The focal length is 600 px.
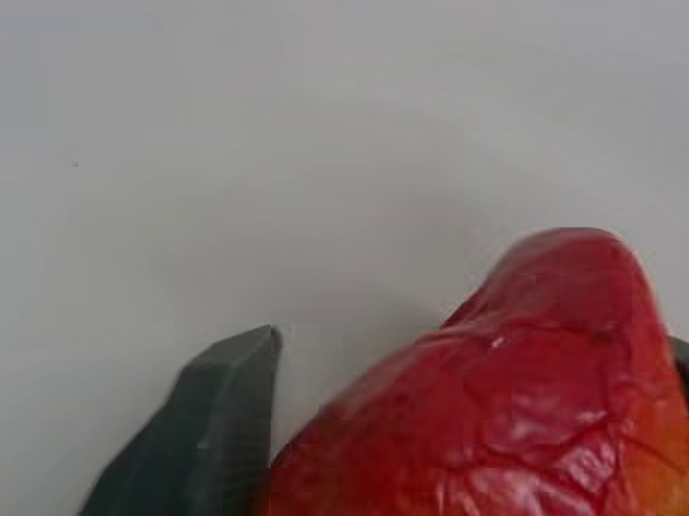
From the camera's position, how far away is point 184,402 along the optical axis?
71 millimetres

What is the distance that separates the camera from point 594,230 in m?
0.09

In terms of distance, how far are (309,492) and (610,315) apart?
39 millimetres

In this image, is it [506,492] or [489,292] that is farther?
[489,292]

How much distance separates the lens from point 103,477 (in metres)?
0.06

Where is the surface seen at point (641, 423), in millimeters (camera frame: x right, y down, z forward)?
(30, 17, 59)

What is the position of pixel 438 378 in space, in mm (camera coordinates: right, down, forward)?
(10, 13, 62)

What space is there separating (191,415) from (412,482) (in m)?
0.03

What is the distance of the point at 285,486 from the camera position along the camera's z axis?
6.4 centimetres

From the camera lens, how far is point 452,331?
0.07m

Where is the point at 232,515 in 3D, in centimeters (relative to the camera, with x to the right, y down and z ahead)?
(-1.3, 3.0, 6.7)

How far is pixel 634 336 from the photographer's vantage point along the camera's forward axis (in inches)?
2.56

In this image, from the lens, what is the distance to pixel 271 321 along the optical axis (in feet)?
0.37

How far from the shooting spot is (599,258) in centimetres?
7.8

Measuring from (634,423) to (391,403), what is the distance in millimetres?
25

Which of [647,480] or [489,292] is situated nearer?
[647,480]

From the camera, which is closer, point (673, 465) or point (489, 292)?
point (673, 465)

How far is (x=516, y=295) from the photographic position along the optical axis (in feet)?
0.25

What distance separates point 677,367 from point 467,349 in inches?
1.28

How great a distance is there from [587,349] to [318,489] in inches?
1.26
